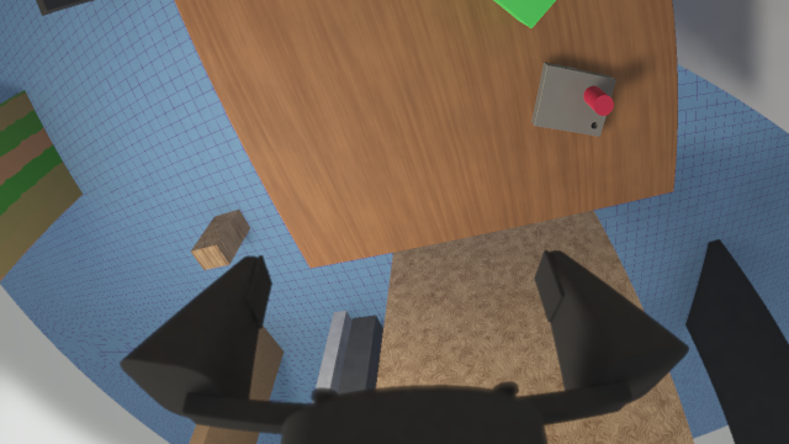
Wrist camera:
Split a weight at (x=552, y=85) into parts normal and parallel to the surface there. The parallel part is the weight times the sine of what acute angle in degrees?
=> About 0°
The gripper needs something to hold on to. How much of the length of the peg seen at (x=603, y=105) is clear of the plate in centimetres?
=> About 3.4 centimeters
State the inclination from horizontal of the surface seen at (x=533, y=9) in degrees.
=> About 0°
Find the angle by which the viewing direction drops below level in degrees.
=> About 54°
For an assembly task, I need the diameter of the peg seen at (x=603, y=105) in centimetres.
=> About 2.4 centimeters
